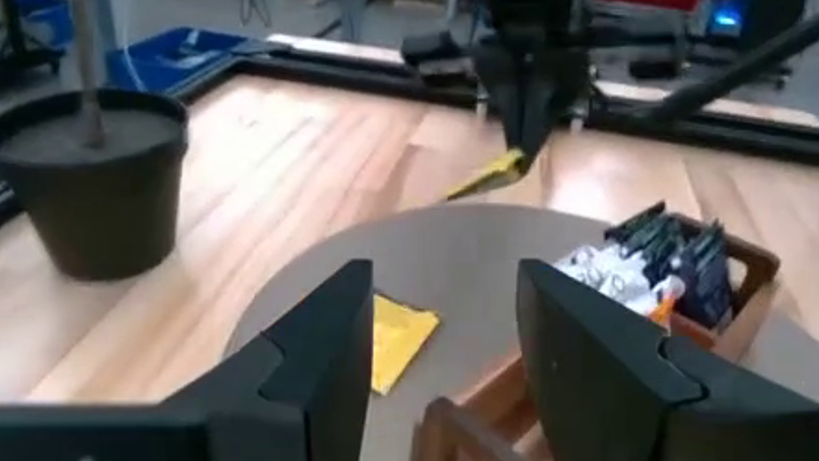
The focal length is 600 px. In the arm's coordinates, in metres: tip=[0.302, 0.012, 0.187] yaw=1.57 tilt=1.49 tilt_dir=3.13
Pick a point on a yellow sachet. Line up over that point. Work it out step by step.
Yellow sachet: at (402, 326)
Spot straight below the gripper: below the image
Error right in the image: about 0.012 m
Error up in the image: about 0.212 m
Image right, in the arm's axes = (cos(yaw), sin(yaw)) = (cos(1.57), sin(1.57)) = (0.001, 1.000)
Image up, in the arm's axes = (-sin(yaw), cos(yaw)) = (-1.000, 0.001)
Move = error right * image right + error up * image up = 0.012 * (0.001, 1.000) + 0.212 * (-1.000, 0.001) = (-0.212, 0.012) m
Goal = tip + move = (0.302, 0.012) + (-0.212, 0.012) = (0.090, 0.024) m
Length of the move = sqrt((-0.212)^2 + 0.012^2) = 0.212 m
Lined up already (within 0.02 m)? 0.212 >= 0.02, so no
